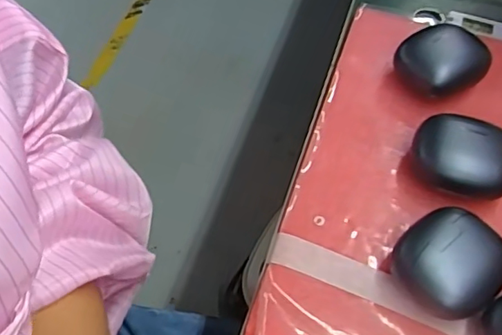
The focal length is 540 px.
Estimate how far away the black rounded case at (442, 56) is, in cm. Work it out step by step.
Endpoints: (392, 60), (491, 60)
Physical size ≈ 6.6 cm
Size in pixels = 491 − 392 = 99 px
Depth = focal length × physical size ÷ size in pixels = 540 × 6.6 ÷ 99 = 36.0 cm
